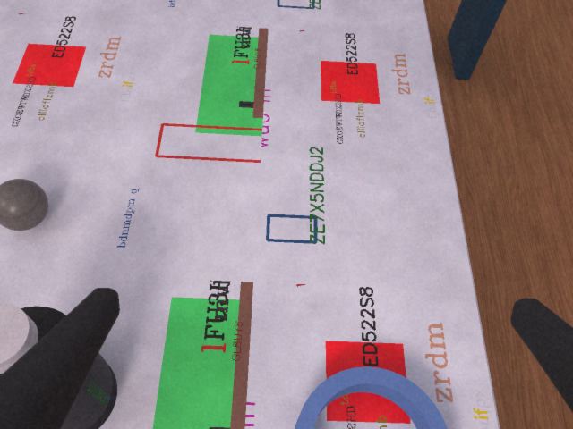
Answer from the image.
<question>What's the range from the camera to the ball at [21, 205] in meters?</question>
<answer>roughly 0.386 metres</answer>
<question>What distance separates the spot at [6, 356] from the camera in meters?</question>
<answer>roughly 0.240 metres</answer>
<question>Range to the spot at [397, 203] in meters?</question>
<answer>roughly 0.448 metres</answer>
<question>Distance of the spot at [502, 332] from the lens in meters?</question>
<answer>roughly 1.053 metres</answer>
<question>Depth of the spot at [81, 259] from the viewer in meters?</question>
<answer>roughly 0.404 metres</answer>
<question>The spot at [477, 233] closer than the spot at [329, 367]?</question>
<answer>no</answer>
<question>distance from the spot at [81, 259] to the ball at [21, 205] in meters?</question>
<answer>roughly 0.058 metres</answer>
